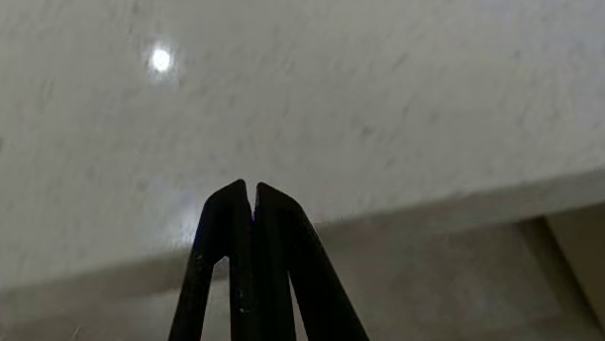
Compute the depth of the spot at pixel [430, 53] in camera coordinates. (in inches)
12.0 inches.

Compute the depth of the spot at pixel [290, 143] in camera coordinates. (in inches)
10.5 inches.

Compute the depth of the spot at pixel [443, 181] in camera coordinates. (in inches)
10.5 inches.

Compute the depth of the spot at pixel [482, 31] in camera coordinates. (in inches)
12.5 inches.

Compute the depth of the spot at pixel [476, 70] in camera coordinates. (in inches)
11.9 inches.

Compute the depth of the spot at pixel [376, 90] in camera coordinates. (in inches)
11.3 inches.

